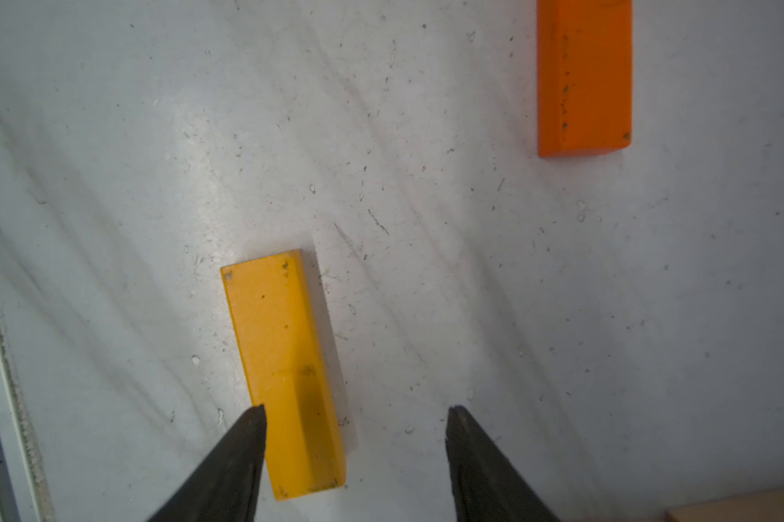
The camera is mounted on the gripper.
Check whether the amber-yellow block at (283, 369) lies right of the TCP.
Options: Yes | No
Answer: No
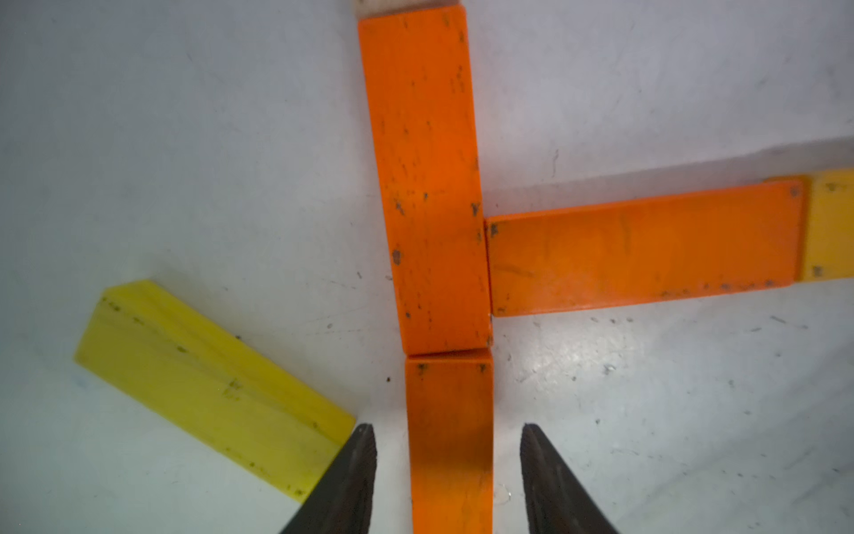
Check whether the loose yellow block at (208, 383) lies right of the TCP.
Options: No | Yes
Answer: No
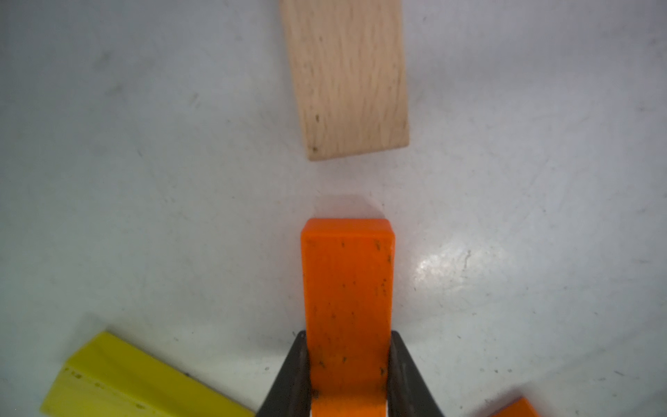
Check whether the yellow block at (125, 383) lies right of the TCP.
Options: Yes | No
Answer: No
